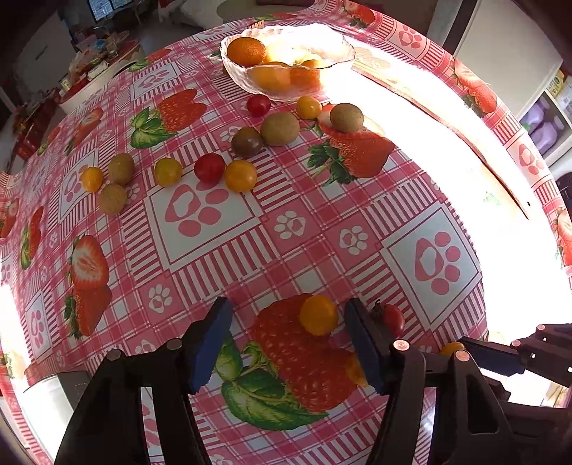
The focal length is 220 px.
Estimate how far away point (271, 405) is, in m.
0.104
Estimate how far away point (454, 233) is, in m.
0.135
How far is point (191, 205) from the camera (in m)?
0.140
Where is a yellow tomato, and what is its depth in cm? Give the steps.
Pixel: (317, 315)
Edges: (305, 330), (332, 301)
Size in pixels = sqrt((332 - 305)^2 + (330 - 301)^2) = 40 px
Physical size: about 2.1 cm
Distance = focal length * physical size / size in pixels = 220 * 2.1 / 40 = 11.6 cm
